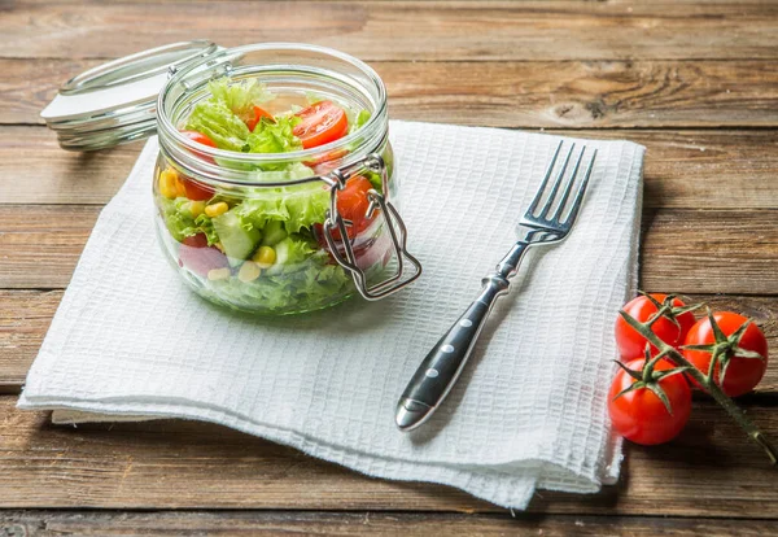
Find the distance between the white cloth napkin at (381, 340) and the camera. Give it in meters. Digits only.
0.761
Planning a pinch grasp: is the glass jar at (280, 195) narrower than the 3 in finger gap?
No.
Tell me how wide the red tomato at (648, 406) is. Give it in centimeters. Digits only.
3.9
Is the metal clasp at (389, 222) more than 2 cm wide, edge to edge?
Yes.
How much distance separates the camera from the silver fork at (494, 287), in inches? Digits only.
30.6
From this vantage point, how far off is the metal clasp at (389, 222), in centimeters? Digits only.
74.7
